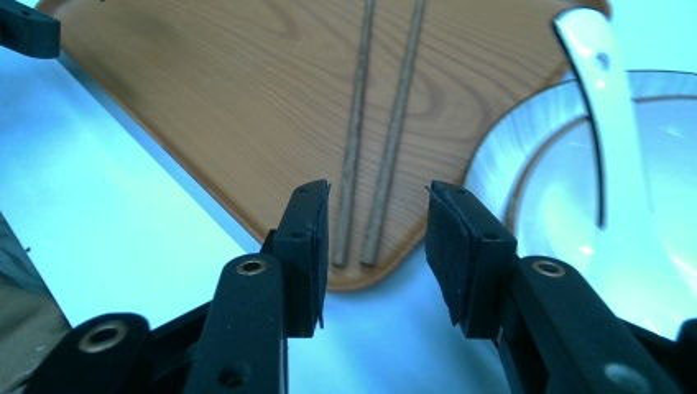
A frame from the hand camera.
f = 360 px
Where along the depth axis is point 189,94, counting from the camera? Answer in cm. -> 24.2 centimetres
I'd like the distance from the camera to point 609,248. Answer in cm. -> 11.4 centimetres
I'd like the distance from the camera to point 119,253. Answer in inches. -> 7.5 inches
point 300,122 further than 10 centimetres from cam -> yes
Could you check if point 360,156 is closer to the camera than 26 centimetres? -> yes
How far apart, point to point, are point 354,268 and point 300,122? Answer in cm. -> 9.9 centimetres
